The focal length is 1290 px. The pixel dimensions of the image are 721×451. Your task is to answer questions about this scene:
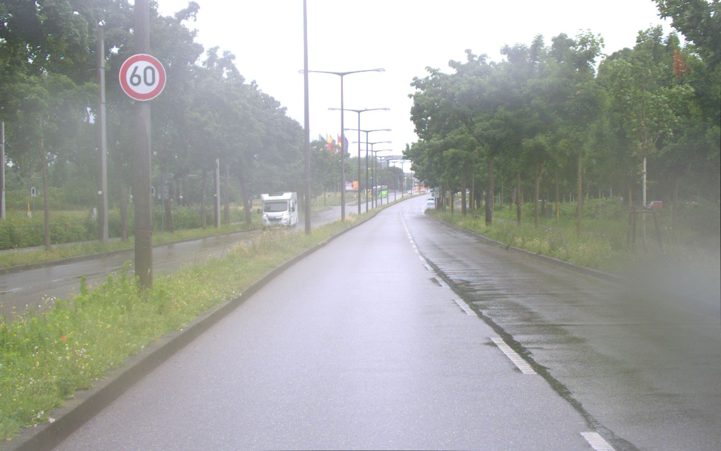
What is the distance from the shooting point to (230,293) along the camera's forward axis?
18.1 meters

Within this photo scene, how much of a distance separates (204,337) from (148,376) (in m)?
3.12

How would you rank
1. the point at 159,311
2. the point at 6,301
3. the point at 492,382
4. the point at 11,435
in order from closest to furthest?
the point at 11,435, the point at 492,382, the point at 6,301, the point at 159,311

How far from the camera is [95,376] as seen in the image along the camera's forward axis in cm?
937

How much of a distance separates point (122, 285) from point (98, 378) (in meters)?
6.73

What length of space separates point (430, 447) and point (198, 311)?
7.43 meters

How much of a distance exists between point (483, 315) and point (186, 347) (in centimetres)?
583

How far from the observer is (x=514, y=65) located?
56500 mm

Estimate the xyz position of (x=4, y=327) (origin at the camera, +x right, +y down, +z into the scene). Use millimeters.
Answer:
(-3088, 925, 11230)

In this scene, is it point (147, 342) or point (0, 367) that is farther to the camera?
point (147, 342)

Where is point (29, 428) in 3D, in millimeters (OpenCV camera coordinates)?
(-1925, 1206, 7546)

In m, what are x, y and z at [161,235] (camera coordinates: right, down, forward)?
(-9.10, 0.65, 59.59)

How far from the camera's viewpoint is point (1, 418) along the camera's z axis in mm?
7627

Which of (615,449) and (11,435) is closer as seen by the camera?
(11,435)

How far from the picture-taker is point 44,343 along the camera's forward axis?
10990 millimetres

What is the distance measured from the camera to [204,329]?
14242 mm

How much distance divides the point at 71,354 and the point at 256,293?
8761 millimetres

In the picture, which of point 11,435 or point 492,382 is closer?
point 11,435

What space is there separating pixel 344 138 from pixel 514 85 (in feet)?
116

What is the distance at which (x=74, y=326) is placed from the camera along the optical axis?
503 inches

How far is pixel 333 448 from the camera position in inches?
313

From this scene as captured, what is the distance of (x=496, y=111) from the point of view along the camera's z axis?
58119 millimetres

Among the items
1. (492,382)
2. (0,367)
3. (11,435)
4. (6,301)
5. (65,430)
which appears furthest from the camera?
(6,301)
